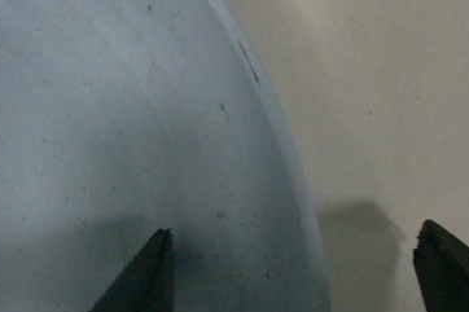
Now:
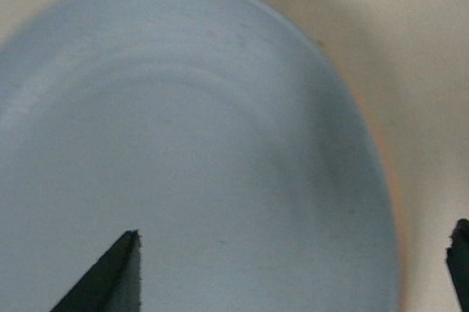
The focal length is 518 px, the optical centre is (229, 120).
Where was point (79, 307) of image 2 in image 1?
on the gripper
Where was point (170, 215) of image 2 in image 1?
out of view
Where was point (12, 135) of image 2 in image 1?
out of view
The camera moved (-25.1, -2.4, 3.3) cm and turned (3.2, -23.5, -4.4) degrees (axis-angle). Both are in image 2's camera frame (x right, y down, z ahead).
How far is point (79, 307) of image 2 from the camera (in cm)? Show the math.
Match in image 1: it moves with the camera, so can't triangulate
Depth by eye ≈ 7.9 cm
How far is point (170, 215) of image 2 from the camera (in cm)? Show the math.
Match in image 1: out of view, so can't triangulate
Depth by eye ≈ 21.9 cm
